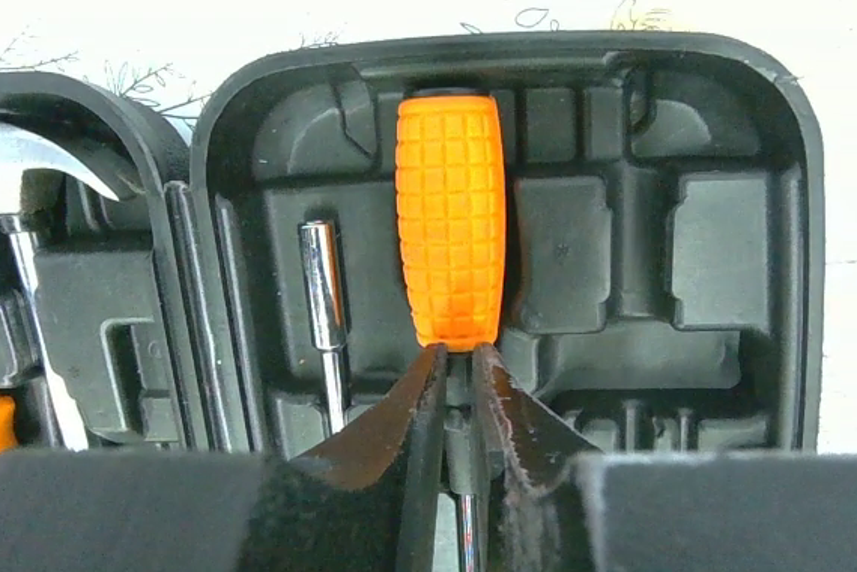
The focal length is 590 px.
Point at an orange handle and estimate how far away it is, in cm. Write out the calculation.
Location: (450, 178)
Opposite edges: (447, 95), (456, 351)
Size in the image = √((456 - 447)² + (351 - 95)²) = 256 px
Physical size ≈ 6.3 cm
Distance from the camera = focal length × physical size / size in the image = 590 × 6.3 / 256 = 14.5 cm
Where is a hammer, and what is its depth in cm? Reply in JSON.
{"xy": [23, 167], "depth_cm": 15.6}
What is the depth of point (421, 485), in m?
0.085
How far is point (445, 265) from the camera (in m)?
0.144
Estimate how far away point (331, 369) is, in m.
0.178
